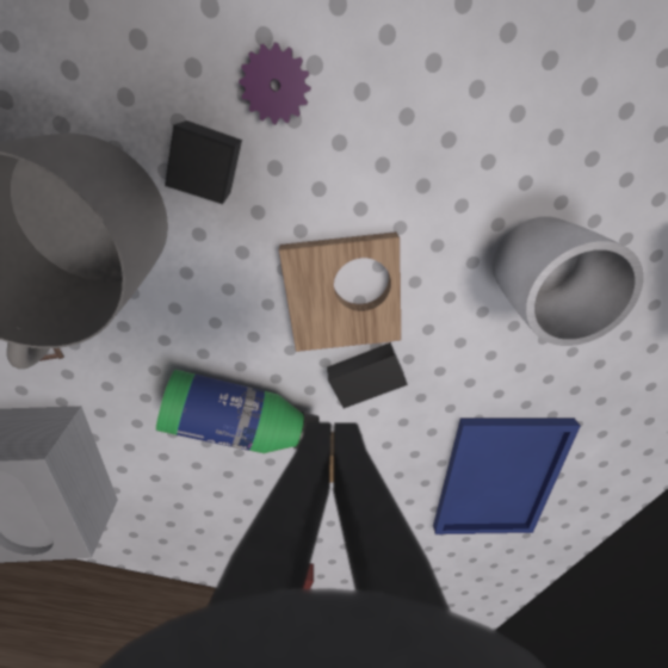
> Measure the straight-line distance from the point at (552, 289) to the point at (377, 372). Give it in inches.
5.5
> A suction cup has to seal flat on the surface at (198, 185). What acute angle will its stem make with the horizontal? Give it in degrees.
90
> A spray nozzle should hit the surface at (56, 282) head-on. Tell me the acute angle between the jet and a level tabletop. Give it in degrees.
3
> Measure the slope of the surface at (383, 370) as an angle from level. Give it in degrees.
0
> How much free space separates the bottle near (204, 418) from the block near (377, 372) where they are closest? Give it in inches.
0.8
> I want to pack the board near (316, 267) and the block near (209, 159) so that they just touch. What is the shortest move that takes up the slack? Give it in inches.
1.7
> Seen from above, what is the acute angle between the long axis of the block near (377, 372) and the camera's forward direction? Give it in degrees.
71
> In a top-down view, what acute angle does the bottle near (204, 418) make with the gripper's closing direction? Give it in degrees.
19
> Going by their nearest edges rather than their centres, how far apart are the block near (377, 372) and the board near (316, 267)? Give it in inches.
0.3
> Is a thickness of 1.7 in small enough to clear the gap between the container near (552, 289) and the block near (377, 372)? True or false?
True.
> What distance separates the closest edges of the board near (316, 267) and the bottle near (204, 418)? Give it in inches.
1.6
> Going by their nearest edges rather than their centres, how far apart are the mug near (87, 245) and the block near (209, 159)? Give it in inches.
0.6
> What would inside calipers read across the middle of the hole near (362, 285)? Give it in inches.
1.6
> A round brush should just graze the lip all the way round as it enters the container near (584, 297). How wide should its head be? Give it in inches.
2.3
